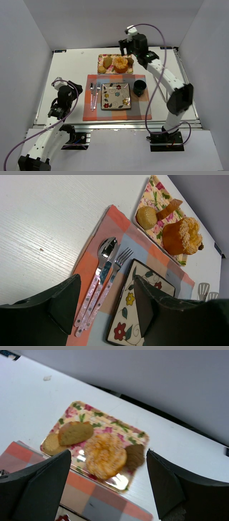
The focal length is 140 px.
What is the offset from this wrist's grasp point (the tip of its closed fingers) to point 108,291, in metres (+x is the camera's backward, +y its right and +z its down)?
(-0.186, -0.002, 0.055)

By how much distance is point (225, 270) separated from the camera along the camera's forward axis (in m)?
0.829

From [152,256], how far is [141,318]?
1.155ft

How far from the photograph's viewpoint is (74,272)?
0.927 feet

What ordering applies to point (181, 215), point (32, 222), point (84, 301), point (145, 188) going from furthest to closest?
point (181, 215) → point (145, 188) → point (84, 301) → point (32, 222)

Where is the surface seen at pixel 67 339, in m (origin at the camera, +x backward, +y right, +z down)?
(-0.105, -0.034, 0.059)

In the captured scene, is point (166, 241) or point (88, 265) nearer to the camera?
point (88, 265)

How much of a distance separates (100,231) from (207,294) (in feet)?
2.061

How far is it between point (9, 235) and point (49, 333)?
225 millimetres

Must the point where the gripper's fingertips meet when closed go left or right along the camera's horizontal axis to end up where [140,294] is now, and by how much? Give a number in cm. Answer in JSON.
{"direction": "right", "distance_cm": 2.8}

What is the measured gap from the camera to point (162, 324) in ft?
0.208

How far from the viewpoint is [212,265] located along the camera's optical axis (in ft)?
2.408

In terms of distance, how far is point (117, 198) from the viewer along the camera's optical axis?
38.2 cm

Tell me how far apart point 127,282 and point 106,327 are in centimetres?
11.6

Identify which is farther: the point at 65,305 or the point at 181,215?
the point at 181,215

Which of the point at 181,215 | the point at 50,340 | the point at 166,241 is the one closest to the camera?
the point at 50,340

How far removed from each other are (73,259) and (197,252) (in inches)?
23.14

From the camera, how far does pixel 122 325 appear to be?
0.339 metres

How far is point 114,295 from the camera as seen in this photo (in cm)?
34.4

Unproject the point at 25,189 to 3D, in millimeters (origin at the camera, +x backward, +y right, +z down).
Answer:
(-254, -158, -132)

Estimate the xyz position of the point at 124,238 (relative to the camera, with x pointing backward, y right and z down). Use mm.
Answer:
(-380, 35, -64)

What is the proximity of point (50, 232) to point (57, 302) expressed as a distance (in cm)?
22.0

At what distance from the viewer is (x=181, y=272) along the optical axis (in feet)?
1.733

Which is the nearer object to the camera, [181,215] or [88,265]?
[88,265]

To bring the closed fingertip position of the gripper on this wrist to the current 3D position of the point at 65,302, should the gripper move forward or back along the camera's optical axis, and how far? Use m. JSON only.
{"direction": "back", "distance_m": 0.048}

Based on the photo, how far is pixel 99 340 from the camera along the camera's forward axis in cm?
31.0

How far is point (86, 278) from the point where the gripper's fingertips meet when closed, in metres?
0.161
